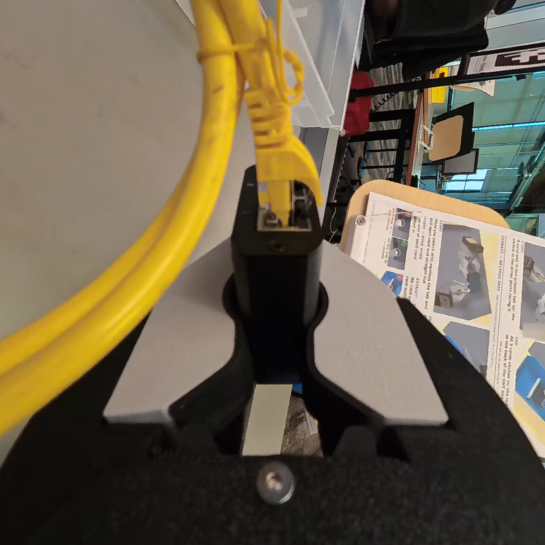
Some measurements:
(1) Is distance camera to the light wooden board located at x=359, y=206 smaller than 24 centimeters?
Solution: no
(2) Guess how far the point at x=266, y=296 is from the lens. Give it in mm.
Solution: 76 millimeters
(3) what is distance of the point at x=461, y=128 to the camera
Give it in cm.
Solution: 237.2 centimeters
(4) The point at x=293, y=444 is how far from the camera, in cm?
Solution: 261.1 centimeters
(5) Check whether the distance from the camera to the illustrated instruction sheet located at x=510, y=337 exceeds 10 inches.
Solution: yes
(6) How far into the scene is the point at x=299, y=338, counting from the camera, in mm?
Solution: 86 millimeters
